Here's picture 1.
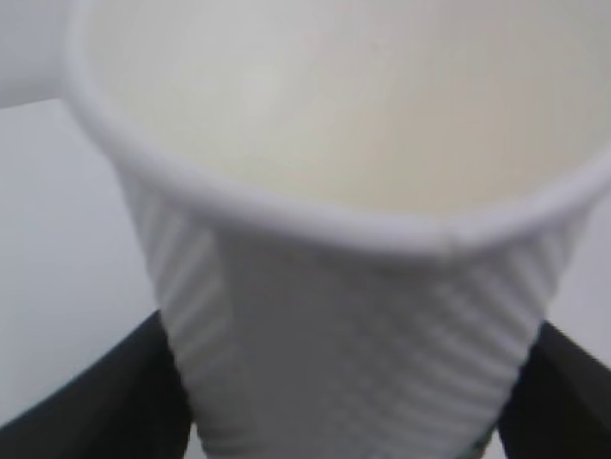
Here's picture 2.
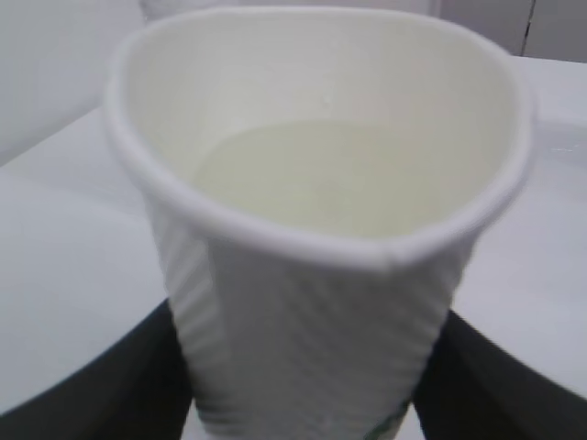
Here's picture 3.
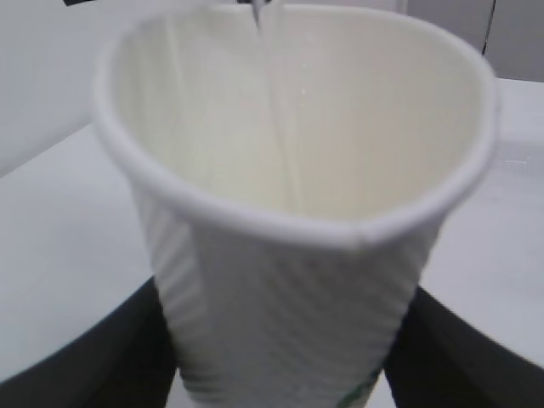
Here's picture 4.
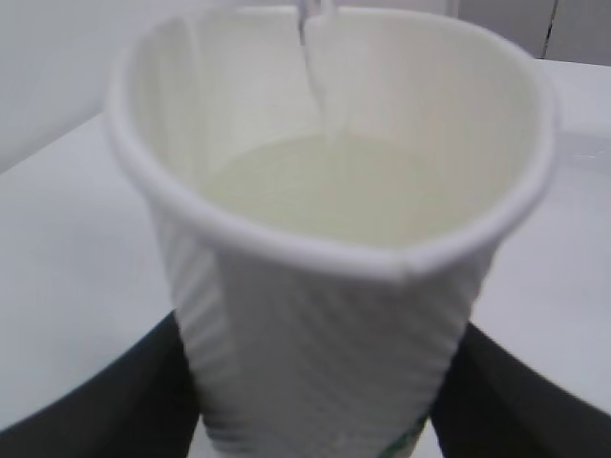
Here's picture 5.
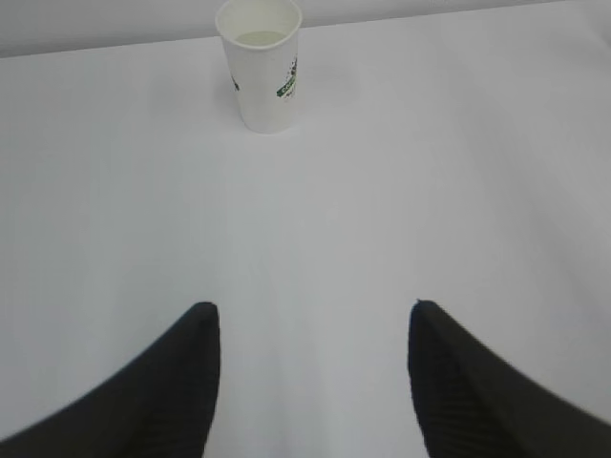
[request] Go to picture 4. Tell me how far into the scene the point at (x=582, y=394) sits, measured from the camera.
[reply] 0.231 m
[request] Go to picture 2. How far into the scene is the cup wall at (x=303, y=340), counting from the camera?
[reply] 0.069 m
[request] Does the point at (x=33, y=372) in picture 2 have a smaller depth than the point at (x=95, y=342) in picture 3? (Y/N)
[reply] N
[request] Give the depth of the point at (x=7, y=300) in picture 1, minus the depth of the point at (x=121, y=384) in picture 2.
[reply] 0.144 m
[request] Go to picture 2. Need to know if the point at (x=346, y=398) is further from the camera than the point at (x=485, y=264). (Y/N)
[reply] N
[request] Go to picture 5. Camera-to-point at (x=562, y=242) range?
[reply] 0.414 m
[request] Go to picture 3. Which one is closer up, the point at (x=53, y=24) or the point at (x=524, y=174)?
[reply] the point at (x=524, y=174)
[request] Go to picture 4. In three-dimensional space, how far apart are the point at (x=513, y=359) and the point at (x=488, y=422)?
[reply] 0.015 m
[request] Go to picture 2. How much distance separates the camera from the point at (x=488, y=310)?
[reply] 0.268 m
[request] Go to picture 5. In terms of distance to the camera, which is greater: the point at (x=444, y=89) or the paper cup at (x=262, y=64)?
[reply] the point at (x=444, y=89)
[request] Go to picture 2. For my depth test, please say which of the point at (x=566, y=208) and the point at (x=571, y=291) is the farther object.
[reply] the point at (x=566, y=208)
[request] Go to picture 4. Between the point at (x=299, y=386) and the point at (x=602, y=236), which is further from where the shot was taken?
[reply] the point at (x=602, y=236)
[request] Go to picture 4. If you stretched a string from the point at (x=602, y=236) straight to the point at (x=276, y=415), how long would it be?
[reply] 0.307 m
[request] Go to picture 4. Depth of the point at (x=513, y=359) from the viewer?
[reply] 0.090 m
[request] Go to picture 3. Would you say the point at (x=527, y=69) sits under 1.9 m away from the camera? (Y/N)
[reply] Y
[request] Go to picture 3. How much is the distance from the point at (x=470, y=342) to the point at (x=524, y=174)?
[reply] 0.349 m
